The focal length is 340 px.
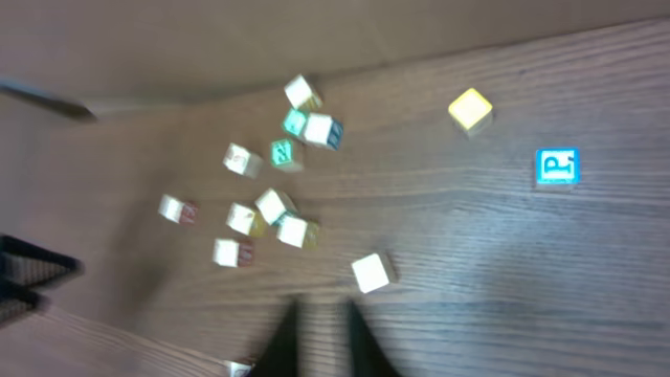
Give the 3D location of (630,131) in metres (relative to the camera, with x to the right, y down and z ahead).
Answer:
(0.254, -0.047, 0.286)

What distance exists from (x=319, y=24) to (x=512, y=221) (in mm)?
272

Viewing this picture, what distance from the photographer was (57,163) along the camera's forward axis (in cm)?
72.8

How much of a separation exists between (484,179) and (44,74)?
0.730 m

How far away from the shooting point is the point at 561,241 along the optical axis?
0.956 feet

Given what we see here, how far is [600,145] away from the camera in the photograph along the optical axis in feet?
0.962

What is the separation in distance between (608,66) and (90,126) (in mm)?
846

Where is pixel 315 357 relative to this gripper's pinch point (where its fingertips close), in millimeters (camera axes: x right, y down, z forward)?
(-18, 152, 276)

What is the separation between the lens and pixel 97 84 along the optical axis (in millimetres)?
592

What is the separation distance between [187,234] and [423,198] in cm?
34.6

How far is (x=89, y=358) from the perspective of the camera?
543mm

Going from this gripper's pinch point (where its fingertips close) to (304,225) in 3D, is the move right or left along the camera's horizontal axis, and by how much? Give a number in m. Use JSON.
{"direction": "left", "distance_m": 0.031}

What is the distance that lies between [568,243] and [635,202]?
59mm

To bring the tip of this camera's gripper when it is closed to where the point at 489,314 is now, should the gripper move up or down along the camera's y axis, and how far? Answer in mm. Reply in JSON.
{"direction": "down", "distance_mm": 80}

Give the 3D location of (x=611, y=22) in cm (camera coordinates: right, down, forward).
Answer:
(25.3, -14.9, 30.4)

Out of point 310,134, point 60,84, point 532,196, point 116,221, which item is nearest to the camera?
point 532,196

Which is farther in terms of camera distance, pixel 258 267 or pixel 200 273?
pixel 200 273

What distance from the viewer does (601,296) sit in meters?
0.272

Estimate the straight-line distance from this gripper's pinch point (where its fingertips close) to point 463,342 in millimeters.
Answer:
269

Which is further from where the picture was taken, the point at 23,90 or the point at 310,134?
the point at 23,90

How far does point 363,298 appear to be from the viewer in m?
0.360

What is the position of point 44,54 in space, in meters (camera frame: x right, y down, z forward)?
(-0.436, -0.200, 0.510)

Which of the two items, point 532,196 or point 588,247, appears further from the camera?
point 532,196

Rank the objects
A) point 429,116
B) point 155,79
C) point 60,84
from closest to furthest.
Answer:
point 429,116
point 155,79
point 60,84

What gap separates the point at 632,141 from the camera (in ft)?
0.930

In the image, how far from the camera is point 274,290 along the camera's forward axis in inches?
16.23

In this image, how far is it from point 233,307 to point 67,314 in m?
0.385
